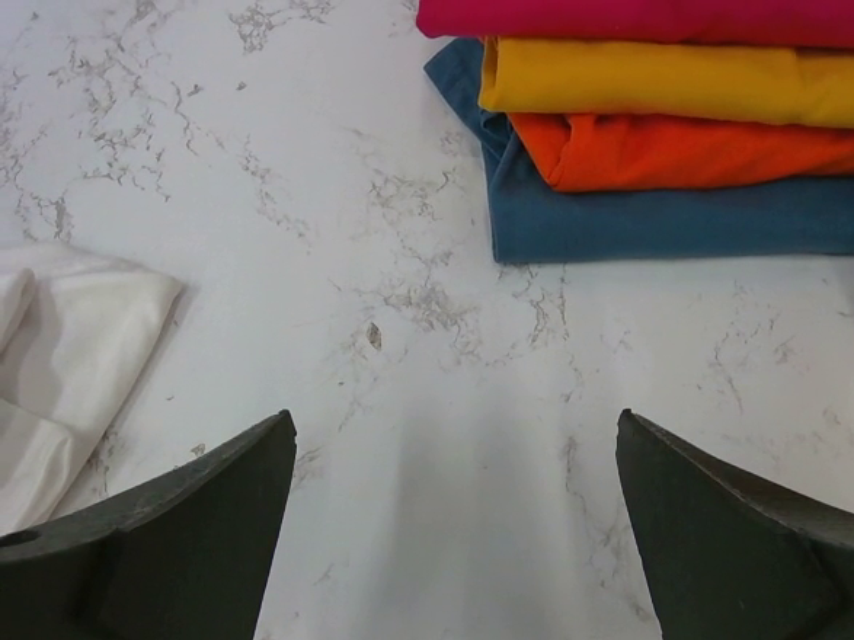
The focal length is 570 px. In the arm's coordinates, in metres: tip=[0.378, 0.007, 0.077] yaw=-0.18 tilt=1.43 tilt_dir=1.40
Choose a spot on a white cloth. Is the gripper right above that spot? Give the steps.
White cloth: pixel (82, 316)
Spot straight below the gripper: (460, 504)
Offset right in the image ~ -0.160 m
Offset up in the image ~ 0.079 m
Image right, in the arm's axes = (cos(yaw), sin(yaw)) = (cos(-0.18), sin(-0.18)) = (0.984, -0.179)
Image up, in the arm's axes = (-sin(yaw), cos(yaw)) = (0.179, 0.984)
Move = offset right * image right + offset up * image up = -0.160 * (0.984, -0.179) + 0.079 * (0.179, 0.984) = (-0.143, 0.106) m
Goal = tip + move = (0.378, 0.007) + (-0.143, 0.106) = (0.235, 0.113) m
Distance to move = sqrt((-0.143)**2 + 0.106**2) = 0.178 m
Lined up (within 0.02 m)? 0.178 >= 0.02, so no
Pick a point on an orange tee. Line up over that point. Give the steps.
Orange tee: pixel (579, 152)
Spot straight below the gripper: (460, 504)
Offset right in the image ~ 0.049 m
Offset up in the image ~ 0.124 m
Image right, in the arm's axes = (cos(yaw), sin(yaw)) = (cos(-0.18), sin(-0.18)) = (0.984, -0.179)
Image up, in the arm's axes = (-sin(yaw), cos(yaw)) = (0.179, 0.984)
Move = offset right * image right + offset up * image up = 0.049 * (0.984, -0.179) + 0.124 * (0.179, 0.984) = (0.070, 0.113) m
Goal = tip + move = (0.378, 0.007) + (0.070, 0.113) = (0.448, 0.120) m
Distance to move = sqrt(0.070**2 + 0.113**2) = 0.133 m
Lined up before moving (within 0.02 m)? 0.133 >= 0.02, so no
